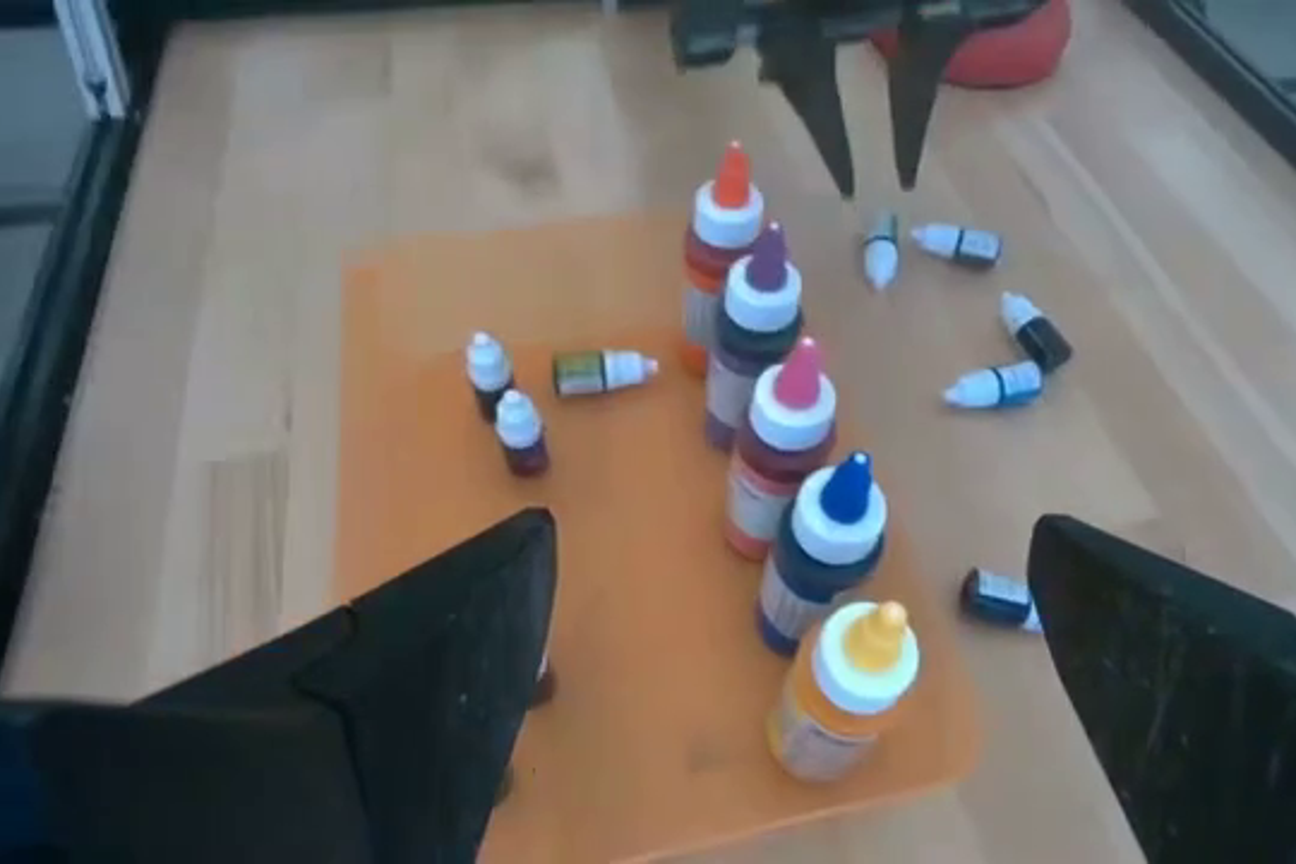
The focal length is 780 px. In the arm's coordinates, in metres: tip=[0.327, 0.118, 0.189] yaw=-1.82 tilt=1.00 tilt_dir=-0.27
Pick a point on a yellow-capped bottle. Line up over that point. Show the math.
Yellow-capped bottle: at (860, 658)
Spot straight below the gripper: (737, 830)
Offset right in the image ≈ 0.029 m
Offset up in the image ≈ 0.026 m
Image right, in the arm's axes = (cos(yaw), sin(yaw)) = (cos(-1.82), sin(-1.82)) = (-0.247, -0.969)
Image up, in the arm's axes = (-sin(yaw), cos(yaw)) = (0.969, -0.247)
Move = offset right × image right + offset up × image up = 0.029 × (-0.247, -0.969) + 0.026 × (0.969, -0.247) = (0.018, -0.035) m
Target = tip + move = (0.327, 0.118) + (0.018, -0.035) = (0.345, 0.083) m
Length of the move = √(0.018² + (-0.035)²) = 0.039 m
Lined up already (within 0.02 m)? 0.039 ≥ 0.02, so no
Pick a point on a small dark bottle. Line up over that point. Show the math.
Small dark bottle: at (519, 428)
Spot straight below the gripper: (737, 830)
Offset right in the image ≈ -0.089 m
Offset up in the image ≈ 0.138 m
Image right, in the arm's axes = (cos(yaw), sin(yaw)) = (cos(-1.82), sin(-1.82)) = (-0.247, -0.969)
Image up, in the arm's axes = (-sin(yaw), cos(yaw)) = (0.969, -0.247)
Move = offset right × image right + offset up × image up = -0.089 × (-0.247, -0.969) + 0.138 × (0.969, -0.247) = (0.156, 0.052) m
Target = tip + move = (0.327, 0.118) + (0.156, 0.052) = (0.483, 0.170) m
Length of the move = √(0.156² + 0.052²) = 0.164 m
Lined up already (within 0.02 m)? 0.164 ≥ 0.02, so no
